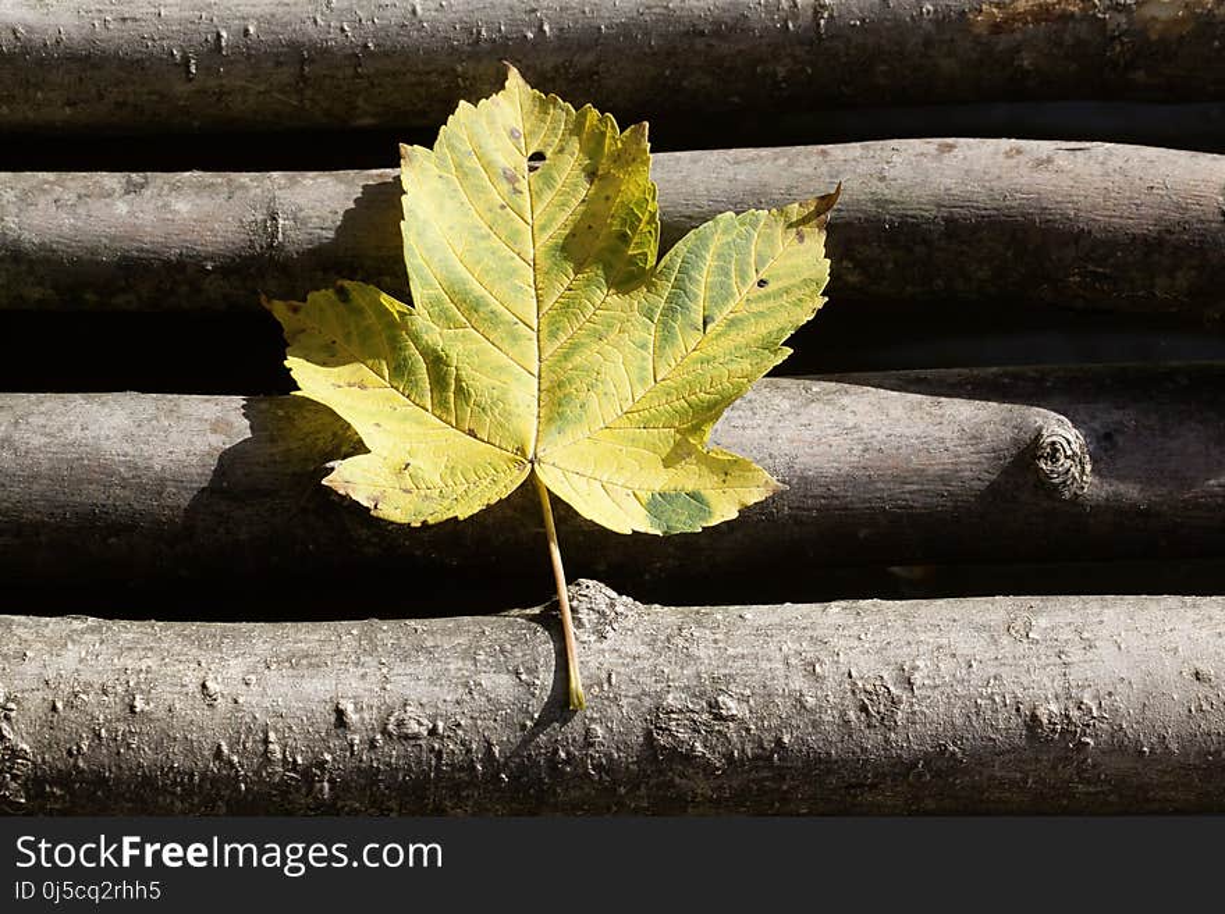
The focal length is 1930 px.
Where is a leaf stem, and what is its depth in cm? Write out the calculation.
Location: (563, 600)
Opposite edges: (535, 472), (579, 708)
Size in pixels = sqrt((579 - 535)^2 + (708 - 472)^2) = 240 px
True size: about 4.7 cm
Distance = focal length * true size / size in pixels = 1930 * 4.7 / 240 = 37.8 cm
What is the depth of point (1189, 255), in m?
0.412
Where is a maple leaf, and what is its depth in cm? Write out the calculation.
Location: (557, 330)
Opposite edges: (295, 374), (824, 280)
Size in pixels = sqrt((824 - 295)^2 + (374 - 280)^2) = 537 px
True size: about 10.6 cm
Distance = focal length * true size / size in pixels = 1930 * 10.6 / 537 = 38.1 cm
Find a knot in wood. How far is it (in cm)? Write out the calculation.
Location: (1062, 461)
Opposite edges: (1053, 425), (1071, 498)
Size in pixels = sqrt((1071 - 1053)^2 + (498 - 425)^2) = 75 px
True size: about 1.6 cm
Distance = focal length * true size / size in pixels = 1930 * 1.6 / 75 = 41.2 cm
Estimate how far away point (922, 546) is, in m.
0.417
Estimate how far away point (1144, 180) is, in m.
0.414
